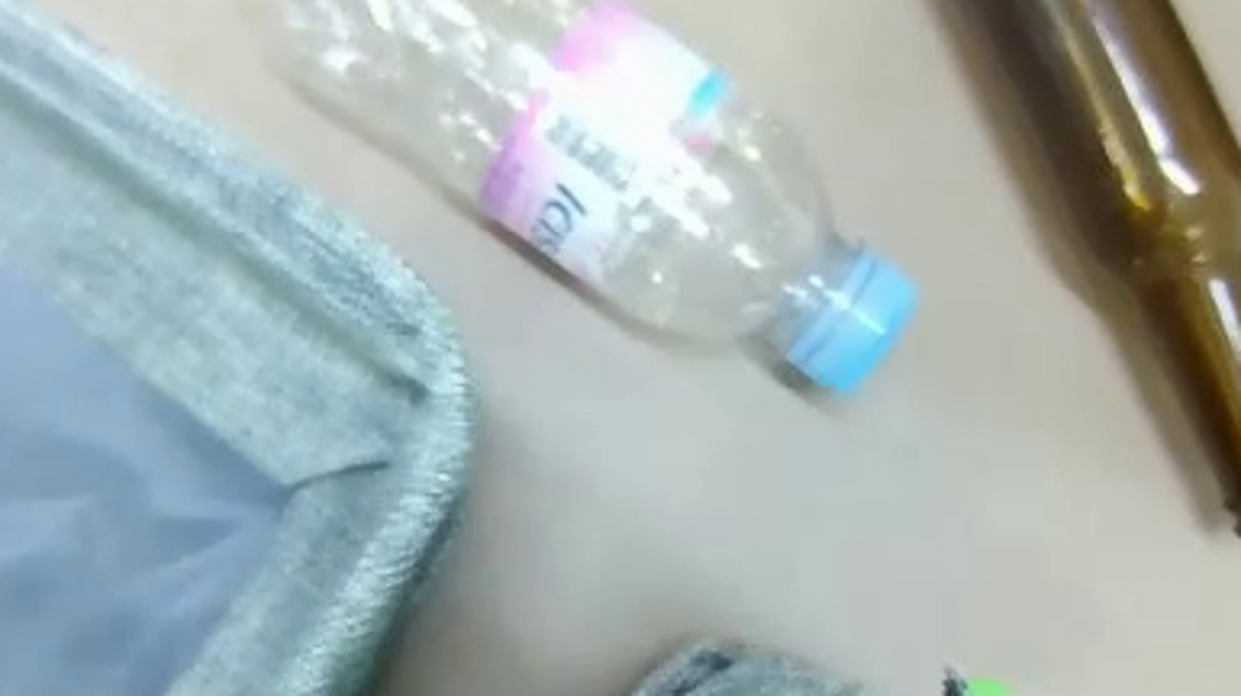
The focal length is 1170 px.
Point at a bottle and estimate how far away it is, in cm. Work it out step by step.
Position in the image: (533, 95)
Opposite edges: (509, 226), (650, 23)
Span in the image = sqrt((650 - 509)**2 + (226 - 23)**2) = 247 px
Actual span ~ 5.4 cm
Distance = focal length * actual span / span in the image = 1170 * 5.4 / 247 = 25.6 cm
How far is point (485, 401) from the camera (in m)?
0.276
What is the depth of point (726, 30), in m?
0.296
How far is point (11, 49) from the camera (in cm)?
18.8
